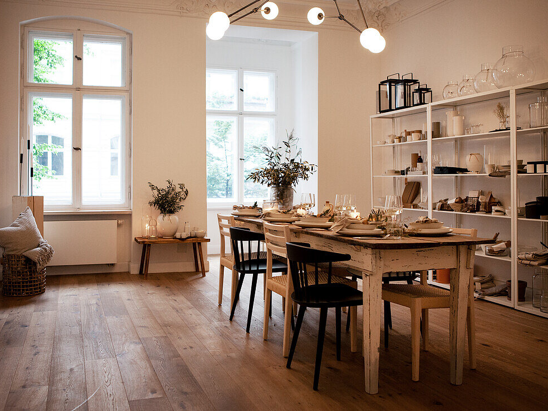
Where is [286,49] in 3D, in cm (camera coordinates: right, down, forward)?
(21, -258, 824)

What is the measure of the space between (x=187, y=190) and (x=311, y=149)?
193 centimetres

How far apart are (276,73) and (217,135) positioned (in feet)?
4.70

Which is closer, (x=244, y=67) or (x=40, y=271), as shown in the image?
(x=40, y=271)

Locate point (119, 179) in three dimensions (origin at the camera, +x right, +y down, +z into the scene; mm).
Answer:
(-1953, -326, 6242)

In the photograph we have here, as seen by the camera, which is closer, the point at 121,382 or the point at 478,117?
the point at 121,382

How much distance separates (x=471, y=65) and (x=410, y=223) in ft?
10.7

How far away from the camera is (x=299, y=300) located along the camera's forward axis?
2733 millimetres

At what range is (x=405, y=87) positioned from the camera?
235 inches

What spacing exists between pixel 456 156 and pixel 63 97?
4693 mm

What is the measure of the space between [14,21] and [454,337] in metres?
5.65

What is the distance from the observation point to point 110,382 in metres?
2.71

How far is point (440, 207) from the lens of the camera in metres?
5.41

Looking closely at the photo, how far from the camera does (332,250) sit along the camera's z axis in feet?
9.59

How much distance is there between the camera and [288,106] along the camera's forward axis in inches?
325

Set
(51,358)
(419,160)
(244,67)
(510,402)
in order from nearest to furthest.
(510,402) < (51,358) < (419,160) < (244,67)

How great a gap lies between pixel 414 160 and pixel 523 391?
364 centimetres

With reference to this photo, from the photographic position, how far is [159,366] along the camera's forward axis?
2.94m

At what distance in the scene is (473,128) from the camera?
5.14 m

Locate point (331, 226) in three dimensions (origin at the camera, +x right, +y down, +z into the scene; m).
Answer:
(0.37, 0.14, 3.18)

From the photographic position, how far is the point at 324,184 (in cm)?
681

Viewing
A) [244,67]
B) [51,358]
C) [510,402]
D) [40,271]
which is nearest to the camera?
[510,402]

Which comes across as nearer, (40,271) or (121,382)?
(121,382)
